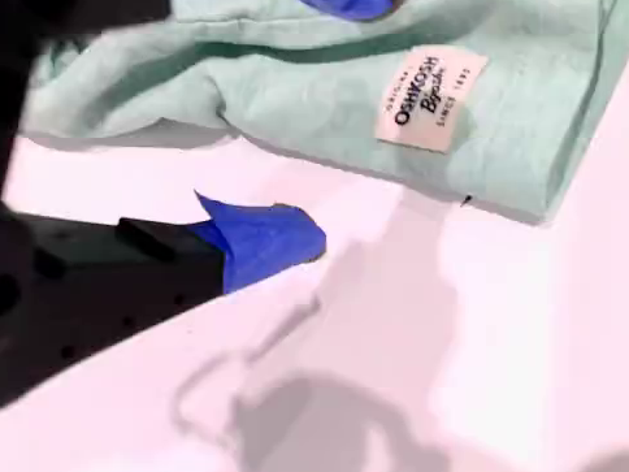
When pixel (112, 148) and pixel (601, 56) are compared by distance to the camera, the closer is pixel (601, 56).
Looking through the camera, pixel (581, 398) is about 111 millimetres away.
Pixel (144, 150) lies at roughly 207 millimetres from the camera.
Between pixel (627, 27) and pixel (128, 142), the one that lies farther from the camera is pixel (128, 142).
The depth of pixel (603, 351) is 109 millimetres.
